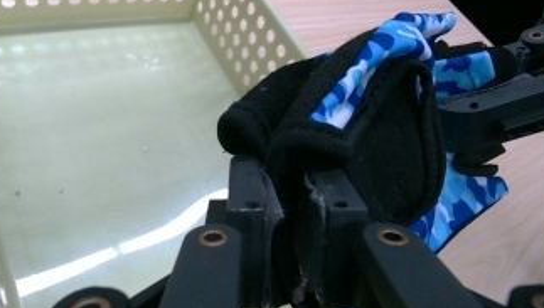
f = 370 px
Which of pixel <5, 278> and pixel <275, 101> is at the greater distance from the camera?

pixel <5, 278>

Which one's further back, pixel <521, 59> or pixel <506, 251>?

pixel <506, 251>

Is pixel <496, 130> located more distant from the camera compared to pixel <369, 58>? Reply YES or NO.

YES

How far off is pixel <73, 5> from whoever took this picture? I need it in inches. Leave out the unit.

10.8

